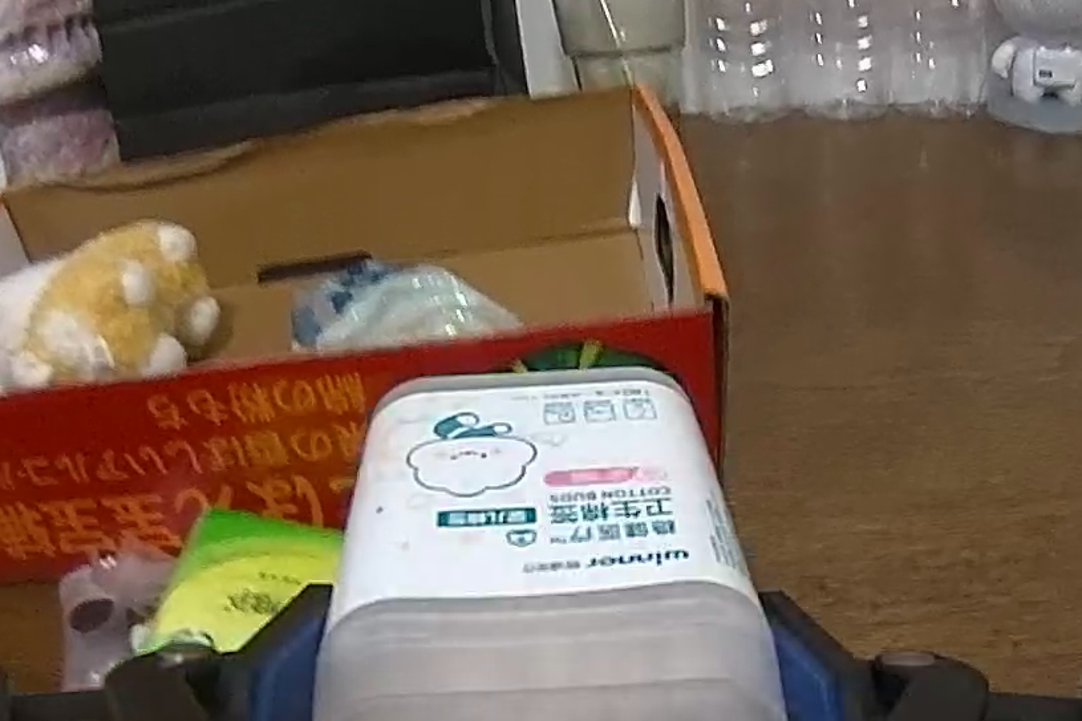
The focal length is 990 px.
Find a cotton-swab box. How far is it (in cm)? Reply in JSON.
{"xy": [547, 614], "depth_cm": 10.6}
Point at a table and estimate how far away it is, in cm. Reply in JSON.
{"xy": [1078, 414], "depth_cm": 29.9}
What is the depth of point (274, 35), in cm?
56.0
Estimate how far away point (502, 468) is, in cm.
13.0
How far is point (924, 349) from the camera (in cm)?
34.9
